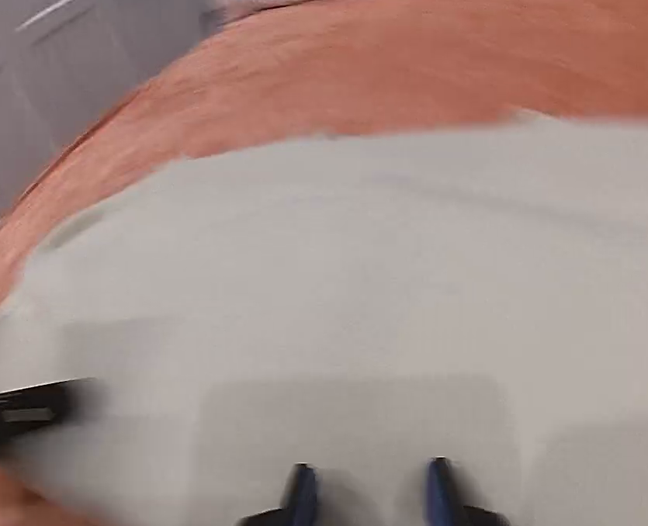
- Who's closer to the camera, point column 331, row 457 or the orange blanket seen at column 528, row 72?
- point column 331, row 457
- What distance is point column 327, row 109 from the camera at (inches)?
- around 16.4 in
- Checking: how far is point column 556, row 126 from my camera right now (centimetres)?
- around 24.3 cm
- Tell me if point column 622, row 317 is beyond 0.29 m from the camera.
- no
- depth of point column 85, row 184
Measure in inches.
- around 20.0 in
